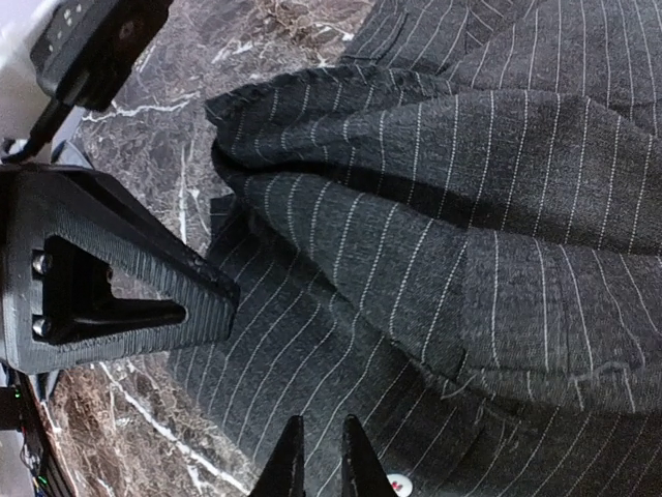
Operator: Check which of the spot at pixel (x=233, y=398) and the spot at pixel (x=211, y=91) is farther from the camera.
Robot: The spot at pixel (x=211, y=91)
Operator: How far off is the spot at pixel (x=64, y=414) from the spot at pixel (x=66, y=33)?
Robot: Approximately 374 mm
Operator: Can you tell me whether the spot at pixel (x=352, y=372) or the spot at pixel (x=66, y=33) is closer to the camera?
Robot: The spot at pixel (x=66, y=33)
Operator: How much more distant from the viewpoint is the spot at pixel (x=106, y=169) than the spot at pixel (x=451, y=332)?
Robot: Approximately 216 mm
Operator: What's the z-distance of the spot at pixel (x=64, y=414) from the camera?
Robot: Approximately 281 mm
